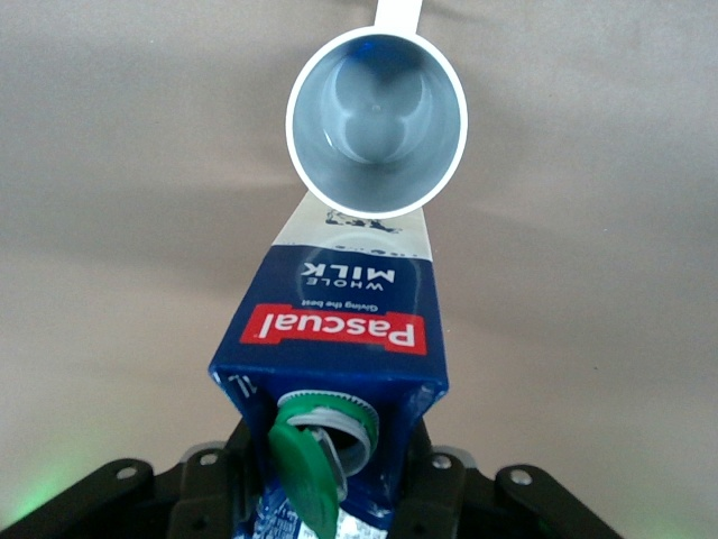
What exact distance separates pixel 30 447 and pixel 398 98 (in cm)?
48.7

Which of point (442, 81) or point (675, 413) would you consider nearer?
point (442, 81)

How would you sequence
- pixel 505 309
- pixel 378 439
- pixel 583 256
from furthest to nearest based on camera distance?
1. pixel 505 309
2. pixel 583 256
3. pixel 378 439

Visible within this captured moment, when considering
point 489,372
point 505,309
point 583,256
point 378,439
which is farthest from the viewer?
point 489,372

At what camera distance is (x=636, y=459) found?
16.33 inches

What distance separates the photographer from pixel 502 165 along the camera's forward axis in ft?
0.966

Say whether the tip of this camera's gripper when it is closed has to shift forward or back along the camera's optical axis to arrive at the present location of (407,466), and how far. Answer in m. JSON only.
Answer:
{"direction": "back", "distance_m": 0.039}

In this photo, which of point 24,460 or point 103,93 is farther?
point 24,460

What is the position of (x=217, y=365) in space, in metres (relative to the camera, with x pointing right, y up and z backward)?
(-0.040, -0.025, -0.120)

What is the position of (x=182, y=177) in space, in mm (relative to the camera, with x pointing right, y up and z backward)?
(-128, 68, -307)

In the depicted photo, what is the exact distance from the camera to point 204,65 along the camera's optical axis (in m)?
0.274

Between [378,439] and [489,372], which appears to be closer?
[378,439]

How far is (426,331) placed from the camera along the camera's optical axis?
0.448 feet

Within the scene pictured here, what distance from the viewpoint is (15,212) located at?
324 millimetres

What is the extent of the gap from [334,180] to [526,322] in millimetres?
207

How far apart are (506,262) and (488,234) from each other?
1.08 inches

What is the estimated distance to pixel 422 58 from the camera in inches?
8.38

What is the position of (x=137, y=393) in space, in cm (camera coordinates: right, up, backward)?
(-20.8, -11.0, -40.0)

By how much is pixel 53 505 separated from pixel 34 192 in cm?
30.1

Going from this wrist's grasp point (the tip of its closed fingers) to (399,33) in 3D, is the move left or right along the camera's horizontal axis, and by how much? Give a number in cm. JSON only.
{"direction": "right", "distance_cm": 2.6}

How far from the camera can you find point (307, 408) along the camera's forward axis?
122 millimetres

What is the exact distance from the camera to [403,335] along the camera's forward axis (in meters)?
0.135

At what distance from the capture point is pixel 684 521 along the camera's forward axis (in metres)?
0.453

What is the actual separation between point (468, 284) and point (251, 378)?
24.2 centimetres

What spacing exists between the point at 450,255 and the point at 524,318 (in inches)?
3.30

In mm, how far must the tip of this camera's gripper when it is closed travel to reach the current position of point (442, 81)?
165

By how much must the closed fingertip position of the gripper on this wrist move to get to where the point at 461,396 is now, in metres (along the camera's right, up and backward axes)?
(0.099, -0.047, -0.223)
